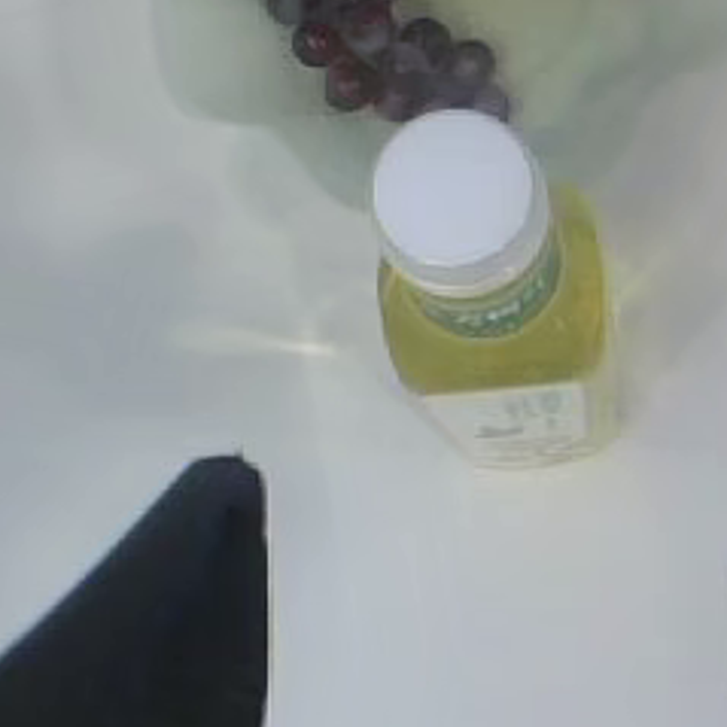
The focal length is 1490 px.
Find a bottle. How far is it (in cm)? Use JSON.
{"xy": [491, 272], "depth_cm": 33.9}
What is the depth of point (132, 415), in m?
0.544
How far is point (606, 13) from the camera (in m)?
0.572
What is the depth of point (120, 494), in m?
0.535
